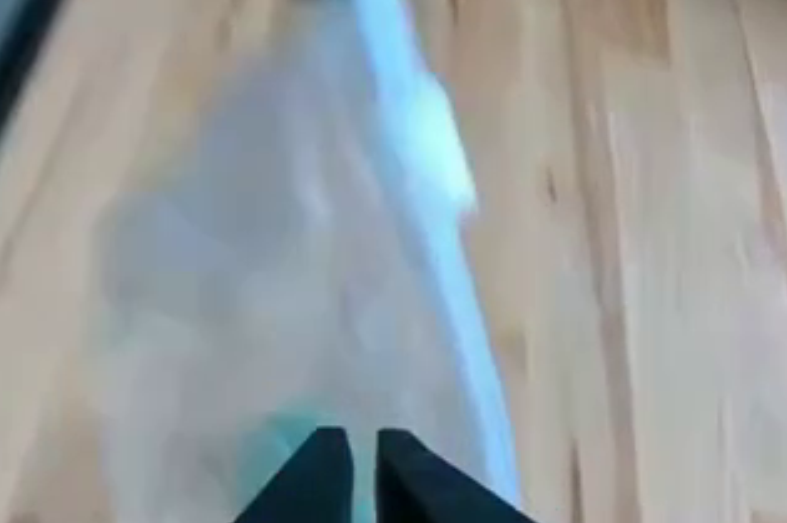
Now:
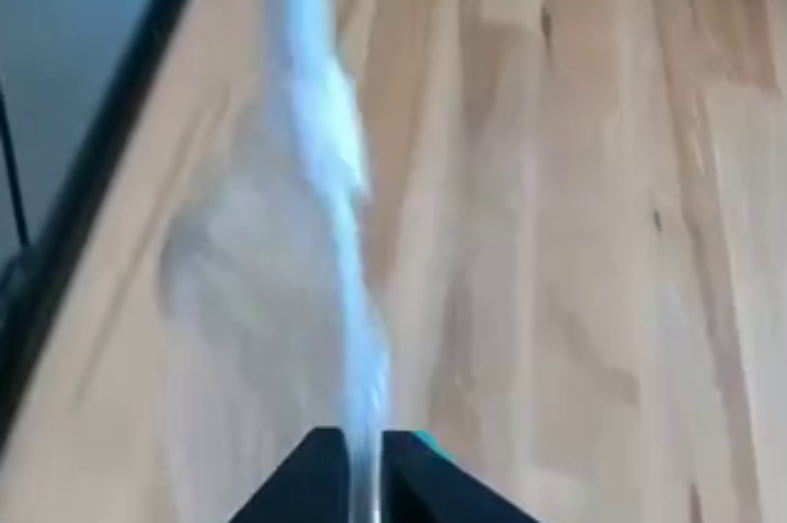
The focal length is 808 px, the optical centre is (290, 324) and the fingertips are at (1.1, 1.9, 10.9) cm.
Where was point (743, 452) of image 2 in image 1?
[623, 411]
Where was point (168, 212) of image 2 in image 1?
[61, 175]
